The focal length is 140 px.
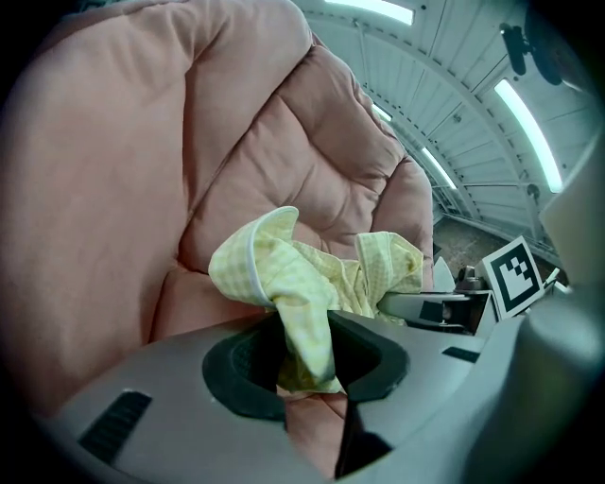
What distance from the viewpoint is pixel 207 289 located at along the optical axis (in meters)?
0.152

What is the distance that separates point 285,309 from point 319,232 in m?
0.223

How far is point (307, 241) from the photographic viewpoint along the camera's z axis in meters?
0.273

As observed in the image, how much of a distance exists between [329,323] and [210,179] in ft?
0.641

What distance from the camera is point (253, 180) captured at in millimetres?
179

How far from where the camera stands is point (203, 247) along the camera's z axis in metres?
0.150

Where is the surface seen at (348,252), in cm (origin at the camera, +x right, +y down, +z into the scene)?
(9.8, 2.6, 30.2)

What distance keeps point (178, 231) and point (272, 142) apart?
0.169 m

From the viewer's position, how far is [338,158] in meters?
0.265

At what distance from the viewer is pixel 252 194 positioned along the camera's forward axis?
183 millimetres

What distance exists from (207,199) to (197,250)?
6.2 centimetres

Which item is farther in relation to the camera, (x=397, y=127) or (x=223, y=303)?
(x=397, y=127)

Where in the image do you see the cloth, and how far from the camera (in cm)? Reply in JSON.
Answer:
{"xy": [301, 325], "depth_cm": 8.2}

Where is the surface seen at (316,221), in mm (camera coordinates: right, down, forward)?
(25, -38, 282)

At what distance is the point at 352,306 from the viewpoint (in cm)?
14.2

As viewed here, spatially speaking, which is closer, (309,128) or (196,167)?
(196,167)

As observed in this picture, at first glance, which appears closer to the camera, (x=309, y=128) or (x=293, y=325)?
(x=293, y=325)

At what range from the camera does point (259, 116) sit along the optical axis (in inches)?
6.51
